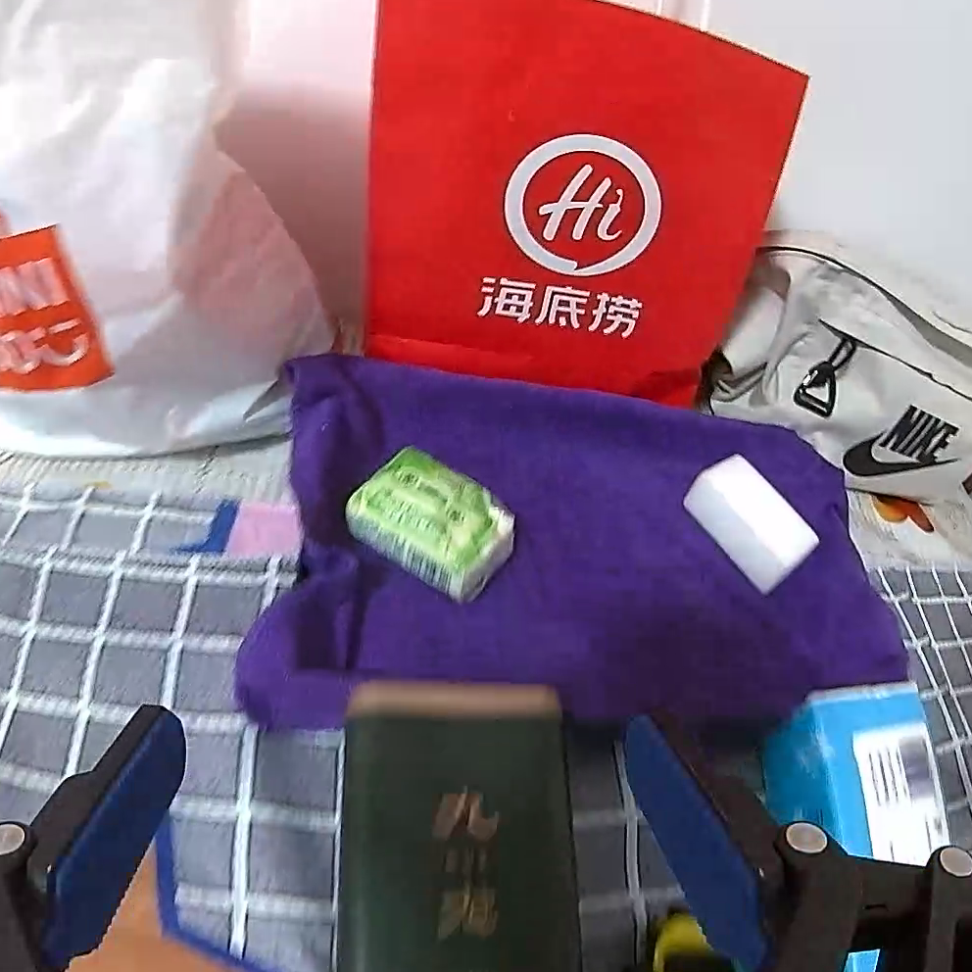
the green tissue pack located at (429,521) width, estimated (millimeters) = 81
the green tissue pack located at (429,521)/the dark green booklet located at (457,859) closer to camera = dark green booklet
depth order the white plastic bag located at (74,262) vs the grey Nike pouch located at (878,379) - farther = grey Nike pouch
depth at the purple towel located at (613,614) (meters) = 0.30
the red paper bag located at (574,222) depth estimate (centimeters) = 28
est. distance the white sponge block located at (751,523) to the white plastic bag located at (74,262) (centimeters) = 38
